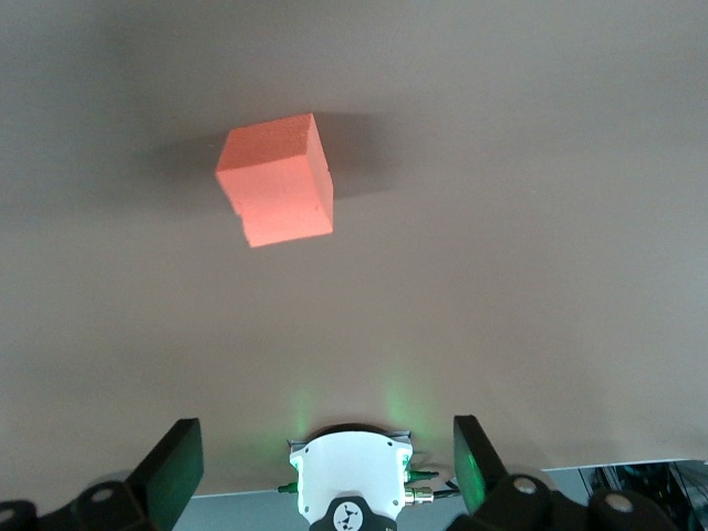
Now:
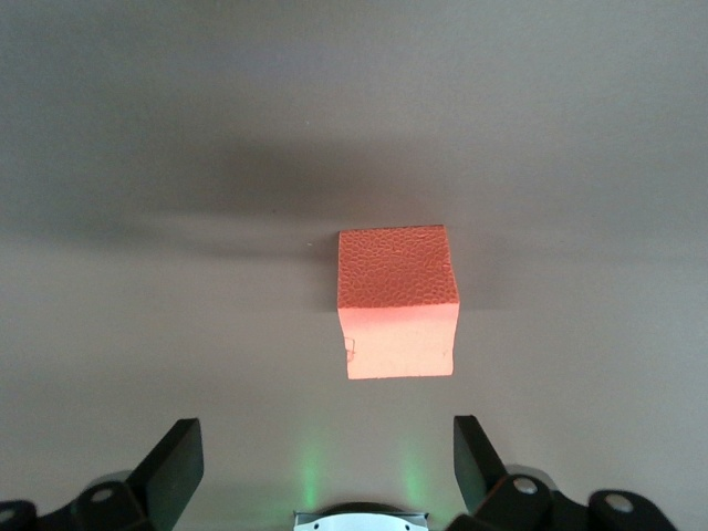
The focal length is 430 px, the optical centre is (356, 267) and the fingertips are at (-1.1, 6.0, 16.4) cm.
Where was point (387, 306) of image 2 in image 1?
[253, 165]
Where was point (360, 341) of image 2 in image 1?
[244, 203]
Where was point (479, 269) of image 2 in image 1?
[353, 150]
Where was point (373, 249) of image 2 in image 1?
[252, 135]
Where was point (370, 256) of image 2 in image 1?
[249, 139]
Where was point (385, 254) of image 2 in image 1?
[260, 136]
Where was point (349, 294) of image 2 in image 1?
[226, 163]
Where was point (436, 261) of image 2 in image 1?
[298, 133]
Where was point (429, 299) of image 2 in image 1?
[286, 155]
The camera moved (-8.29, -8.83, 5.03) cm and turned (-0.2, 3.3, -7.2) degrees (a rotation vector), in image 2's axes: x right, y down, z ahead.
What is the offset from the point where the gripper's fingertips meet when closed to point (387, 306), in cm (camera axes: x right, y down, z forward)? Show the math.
Match in image 1: (253, 165)
Lens distortion: small
Without the rotation = (253, 165) rotated by (0.2, -3.3, 7.2) degrees = (240, 148)
Shift in y = 148 − 306 = -158 px
Pixels from centre = 148 − 267 = -119 px
Depth = (focal length × move down − pixels from centre × move ahead) ÷ shift = (430 × (-8.83) − (-119) × 5.03) ÷ (-158) = (-3796.9 − (-598.57)) ÷ (-158) = -3198.33 ÷ (-158) = 20.2 cm
Right of the camera = (x − centre x) × depth ÷ focal length = (387 − 356) × 20.2 ÷ 430 = 1.5 cm
Down from the camera = (y − centre y) × depth ÷ focal length = (306 − 267) × 20.2 ÷ 430 = 1.8 cm
Offset = (right, down, depth) − fingertips = (1.5, 1.8, 20.2) − (-1.1, 6.0, 16.4) = (2.6, -4.2, 3.8) cm
Between the fingers? no
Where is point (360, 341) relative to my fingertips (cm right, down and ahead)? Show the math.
Match in image 1: (244, 203)
Lens distortion: small
Without the rotation = (244, 203) rotated by (0.2, -3.3, 7.2) degrees = (226, 185)
Shift in y = 185 − 341 = -156 px
Pixels from centre = 185 − 267 = -82 px
Depth = (focal length × move down − pixels from centre × move ahead) ÷ shift = (430 × (-8.83) − (-82) × 5.03) ÷ (-156) = (-3796.9 − (-412.46)) ÷ (-156) = -3384.44 ÷ (-156) = 21.7 cm
Right of the camera = (x − centre x) × depth ÷ focal length = (360 − 356) × 21.7 ÷ 430 = 0.2 cm
Down from the camera = (y − centre y) × depth ÷ focal length = (341 − 267) × 21.7 ÷ 430 = 3.7 cm
Offset = (right, down, depth) − fingertips = (0.2, 3.7, 21.7) − (-1.1, 6.0, 16.4) = (1.3, -2.3, 5.3) cm
Between the fingers? no
